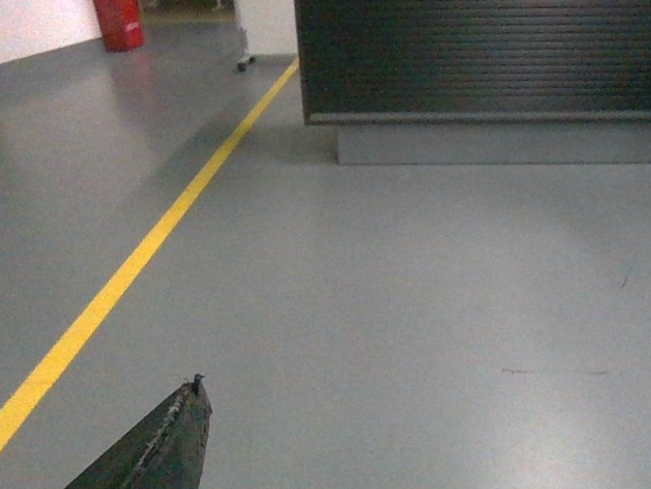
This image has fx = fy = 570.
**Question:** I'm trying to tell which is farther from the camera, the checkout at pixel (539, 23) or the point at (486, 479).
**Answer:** the checkout at pixel (539, 23)

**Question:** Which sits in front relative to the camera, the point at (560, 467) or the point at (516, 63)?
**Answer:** the point at (560, 467)

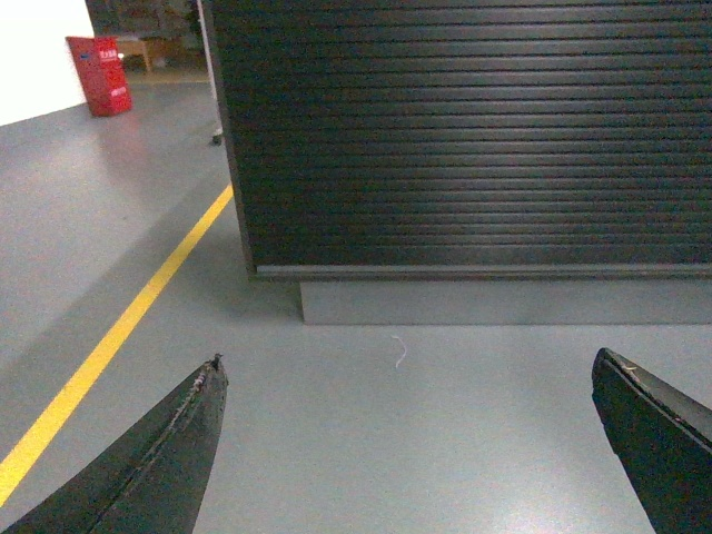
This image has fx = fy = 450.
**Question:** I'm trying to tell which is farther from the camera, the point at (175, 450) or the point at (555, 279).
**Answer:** the point at (555, 279)

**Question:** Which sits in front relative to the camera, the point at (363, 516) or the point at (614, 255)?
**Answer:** the point at (363, 516)

